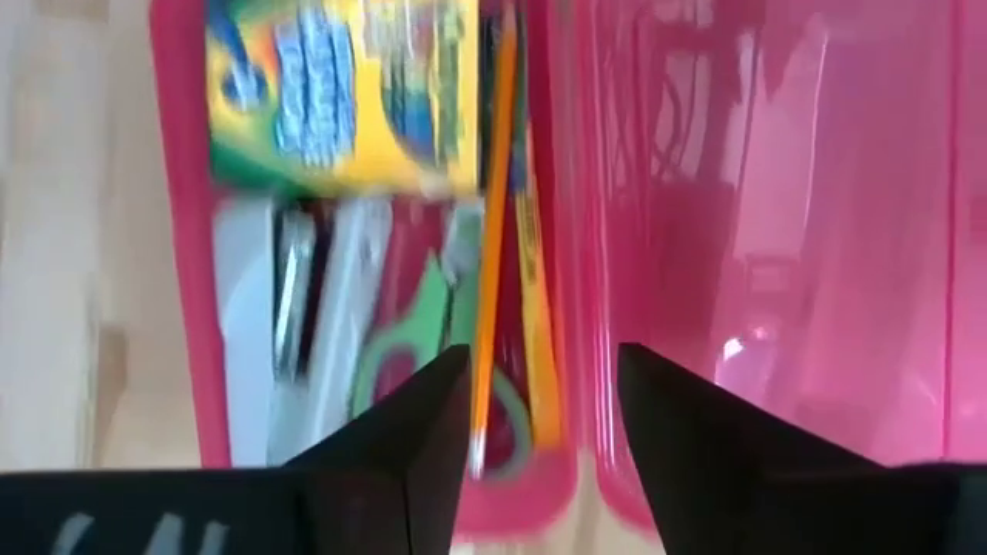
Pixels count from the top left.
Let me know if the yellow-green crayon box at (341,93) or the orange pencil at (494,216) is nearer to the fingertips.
orange pencil
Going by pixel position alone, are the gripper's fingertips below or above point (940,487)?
above
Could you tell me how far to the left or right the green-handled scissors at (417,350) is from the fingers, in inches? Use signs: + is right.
-1.8
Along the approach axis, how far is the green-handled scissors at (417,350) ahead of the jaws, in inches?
3.4
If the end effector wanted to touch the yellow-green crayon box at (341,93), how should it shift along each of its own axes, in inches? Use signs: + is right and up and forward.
-2.7, 2.2, 3.6
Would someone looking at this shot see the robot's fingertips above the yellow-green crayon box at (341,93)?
no
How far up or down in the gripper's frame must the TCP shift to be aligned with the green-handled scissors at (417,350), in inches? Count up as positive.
-1.7
